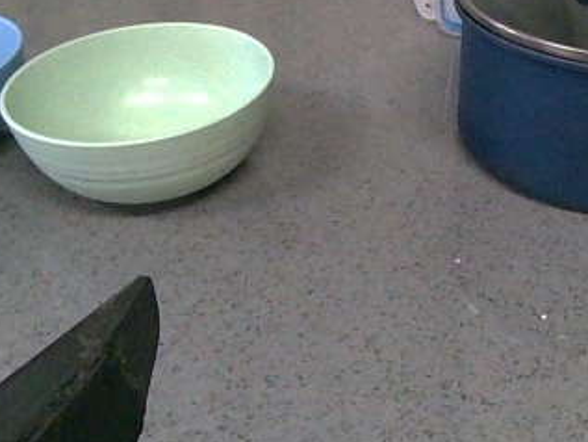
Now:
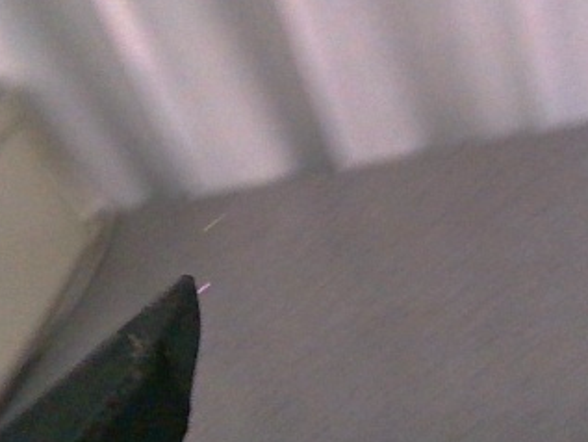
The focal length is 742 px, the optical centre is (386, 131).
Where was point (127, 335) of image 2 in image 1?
on the gripper
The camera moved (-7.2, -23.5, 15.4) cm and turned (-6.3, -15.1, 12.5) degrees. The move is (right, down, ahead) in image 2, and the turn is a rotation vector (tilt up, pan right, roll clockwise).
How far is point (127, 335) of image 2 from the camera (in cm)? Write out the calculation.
In image 1: it moves with the camera, so can't triangulate
Depth by eye ≈ 8.5 cm
